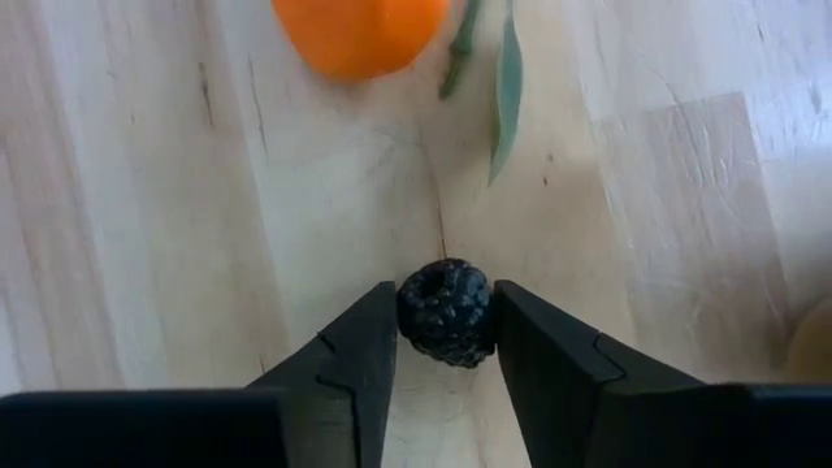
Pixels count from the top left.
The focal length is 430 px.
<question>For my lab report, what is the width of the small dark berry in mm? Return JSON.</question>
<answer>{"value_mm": 22}</answer>
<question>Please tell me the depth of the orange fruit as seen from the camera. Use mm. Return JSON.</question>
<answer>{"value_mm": 81}</answer>
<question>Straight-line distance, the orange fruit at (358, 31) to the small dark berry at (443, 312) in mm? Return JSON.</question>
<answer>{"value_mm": 59}</answer>
